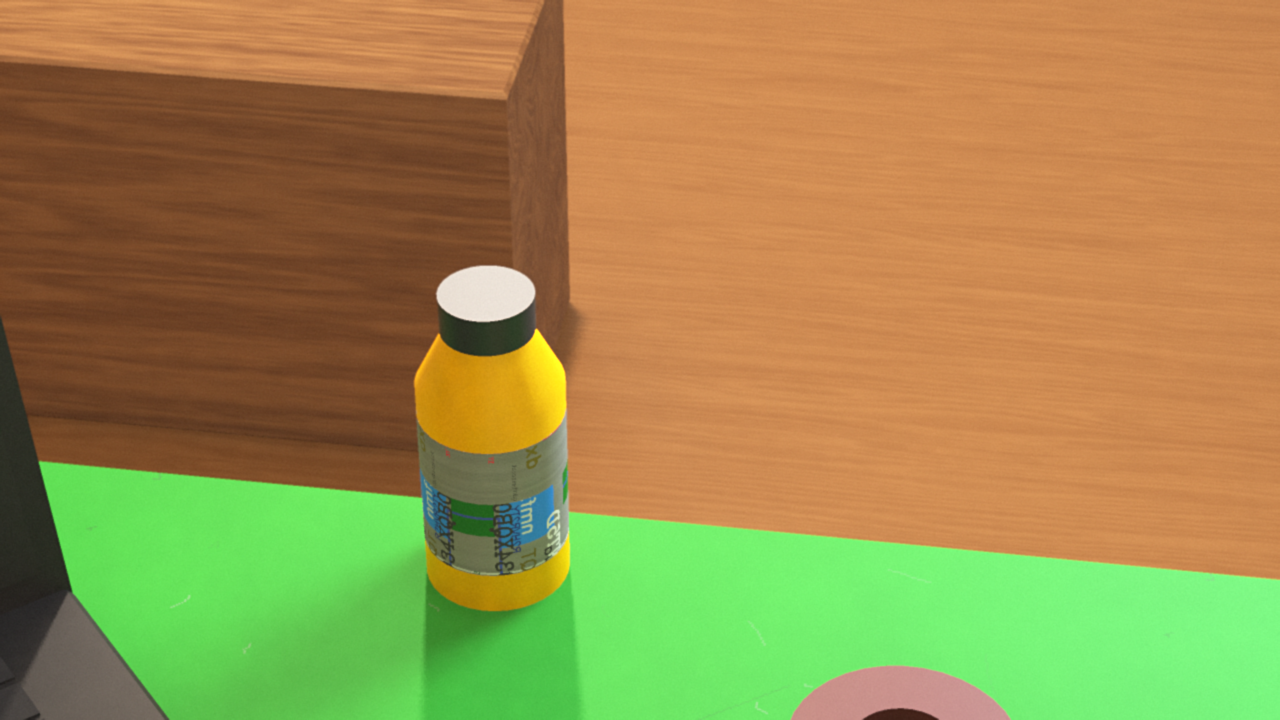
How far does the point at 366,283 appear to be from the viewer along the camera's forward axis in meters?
2.256

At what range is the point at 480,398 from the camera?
0.791m

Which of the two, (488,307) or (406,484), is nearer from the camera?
(488,307)

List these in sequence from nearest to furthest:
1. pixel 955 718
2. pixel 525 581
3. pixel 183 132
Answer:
pixel 955 718 → pixel 525 581 → pixel 183 132

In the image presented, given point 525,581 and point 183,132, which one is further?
point 183,132

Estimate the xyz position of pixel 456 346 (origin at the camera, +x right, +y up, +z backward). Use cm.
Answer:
(-5.6, 0.4, -78.8)

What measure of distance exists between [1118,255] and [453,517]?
1888 mm

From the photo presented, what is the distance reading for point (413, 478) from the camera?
233.1 cm

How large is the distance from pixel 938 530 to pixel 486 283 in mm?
1516

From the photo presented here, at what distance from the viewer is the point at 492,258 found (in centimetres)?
222.0

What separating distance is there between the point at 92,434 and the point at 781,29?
101.4cm

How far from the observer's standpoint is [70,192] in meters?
2.247

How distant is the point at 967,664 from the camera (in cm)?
81.5

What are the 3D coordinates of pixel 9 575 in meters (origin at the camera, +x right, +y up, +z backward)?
(-0.198, -0.068, -0.815)

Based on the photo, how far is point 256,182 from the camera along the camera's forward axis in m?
2.211

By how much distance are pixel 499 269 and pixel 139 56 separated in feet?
4.735

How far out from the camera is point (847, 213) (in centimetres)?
268.4
